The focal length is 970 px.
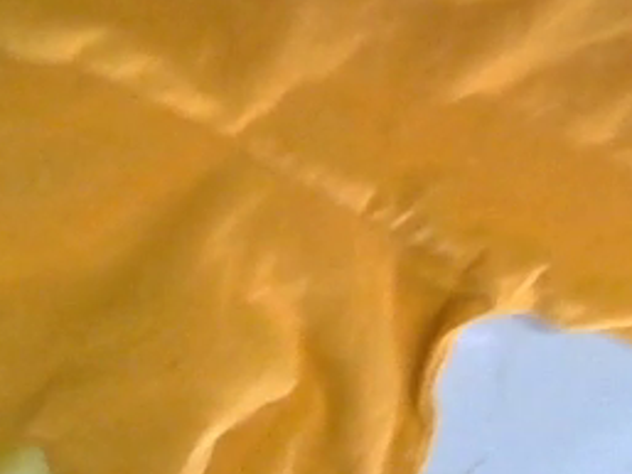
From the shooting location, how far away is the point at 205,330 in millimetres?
226

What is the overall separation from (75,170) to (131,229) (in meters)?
0.019

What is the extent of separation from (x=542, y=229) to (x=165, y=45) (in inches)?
4.50

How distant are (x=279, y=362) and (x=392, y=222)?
4.4cm

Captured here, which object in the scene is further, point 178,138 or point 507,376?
point 507,376

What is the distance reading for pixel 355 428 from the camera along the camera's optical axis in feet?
0.867

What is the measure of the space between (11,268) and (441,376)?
0.120m

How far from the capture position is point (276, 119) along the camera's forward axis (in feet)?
0.722

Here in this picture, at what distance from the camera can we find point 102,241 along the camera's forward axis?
21.7cm

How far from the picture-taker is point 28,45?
0.194 m

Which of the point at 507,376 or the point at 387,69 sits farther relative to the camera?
the point at 507,376

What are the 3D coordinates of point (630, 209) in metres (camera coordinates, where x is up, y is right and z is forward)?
(0.008, 0.089, 0.268)

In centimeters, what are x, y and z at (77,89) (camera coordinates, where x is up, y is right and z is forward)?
(3.1, -5.0, 20.2)

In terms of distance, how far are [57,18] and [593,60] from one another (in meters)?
0.133

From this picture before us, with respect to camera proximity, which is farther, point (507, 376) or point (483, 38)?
point (507, 376)

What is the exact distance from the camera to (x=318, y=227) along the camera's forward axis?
0.770 feet

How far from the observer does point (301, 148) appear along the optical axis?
0.225 m

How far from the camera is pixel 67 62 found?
0.652 feet

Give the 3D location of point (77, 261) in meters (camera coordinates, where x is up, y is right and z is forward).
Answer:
(-0.005, -0.052, 0.217)

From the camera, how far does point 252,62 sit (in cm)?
21.3

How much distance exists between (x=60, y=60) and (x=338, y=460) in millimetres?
131
